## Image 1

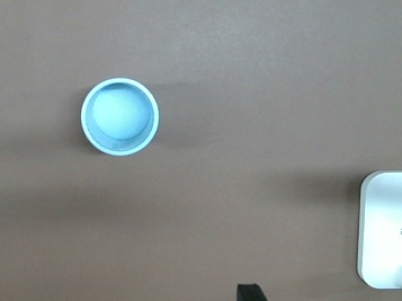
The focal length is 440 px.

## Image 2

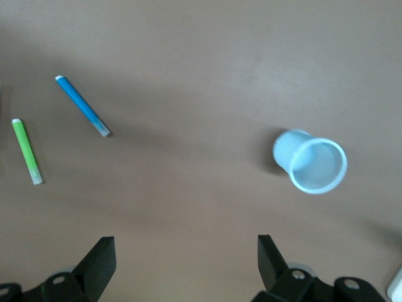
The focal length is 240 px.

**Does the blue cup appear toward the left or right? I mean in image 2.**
right

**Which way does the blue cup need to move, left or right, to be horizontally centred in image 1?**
right

